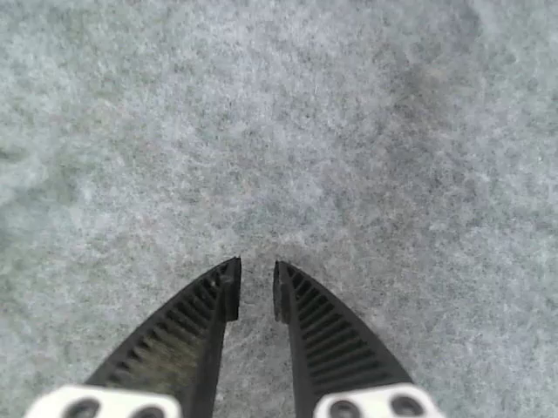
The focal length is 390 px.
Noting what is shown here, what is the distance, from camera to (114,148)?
13.1cm

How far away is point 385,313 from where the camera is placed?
0.458 ft

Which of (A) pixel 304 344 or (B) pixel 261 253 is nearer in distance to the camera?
(A) pixel 304 344

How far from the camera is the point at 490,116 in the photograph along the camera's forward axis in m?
0.151

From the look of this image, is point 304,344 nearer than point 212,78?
Yes

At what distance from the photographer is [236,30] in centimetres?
14.0

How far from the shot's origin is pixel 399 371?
8.5 centimetres

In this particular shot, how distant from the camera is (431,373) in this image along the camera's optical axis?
5.54 inches

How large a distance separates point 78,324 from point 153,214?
0.042 m

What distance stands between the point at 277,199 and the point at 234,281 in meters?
0.036

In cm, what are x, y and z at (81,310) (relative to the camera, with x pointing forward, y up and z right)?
(12.6, -3.2, -6.5)

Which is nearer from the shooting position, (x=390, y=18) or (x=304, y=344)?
(x=304, y=344)

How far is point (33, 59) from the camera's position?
0.129 metres

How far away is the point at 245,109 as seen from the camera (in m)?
0.138

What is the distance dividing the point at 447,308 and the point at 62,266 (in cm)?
13.2

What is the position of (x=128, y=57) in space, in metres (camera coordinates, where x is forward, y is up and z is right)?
(0.134, 0.052, -0.053)

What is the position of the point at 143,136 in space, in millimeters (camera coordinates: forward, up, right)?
(132, 25, -48)

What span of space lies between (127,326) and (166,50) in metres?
0.093

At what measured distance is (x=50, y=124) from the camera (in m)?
0.128

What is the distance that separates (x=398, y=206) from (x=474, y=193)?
3.1 cm

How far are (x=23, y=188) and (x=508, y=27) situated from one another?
185 mm
